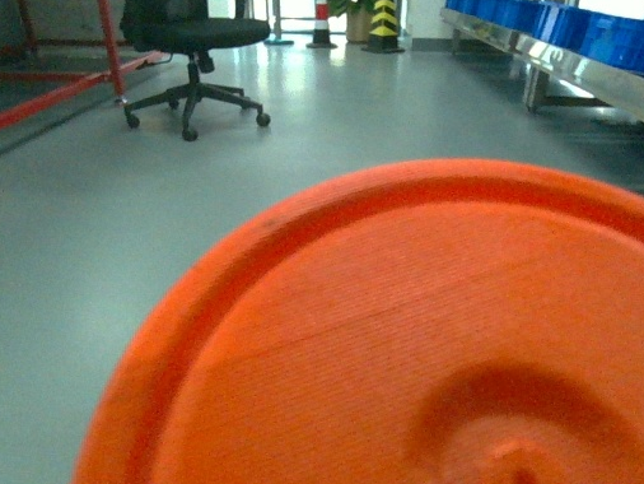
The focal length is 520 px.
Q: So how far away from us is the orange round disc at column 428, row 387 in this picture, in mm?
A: Approx. 91 mm
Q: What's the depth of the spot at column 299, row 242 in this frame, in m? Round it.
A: Approx. 0.11 m
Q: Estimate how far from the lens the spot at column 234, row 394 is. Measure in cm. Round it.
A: Approx. 9 cm
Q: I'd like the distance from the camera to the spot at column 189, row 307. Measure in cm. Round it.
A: Approx. 10 cm
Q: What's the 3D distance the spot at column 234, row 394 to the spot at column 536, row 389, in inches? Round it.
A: Approx. 2 in
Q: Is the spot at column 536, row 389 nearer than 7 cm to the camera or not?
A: No
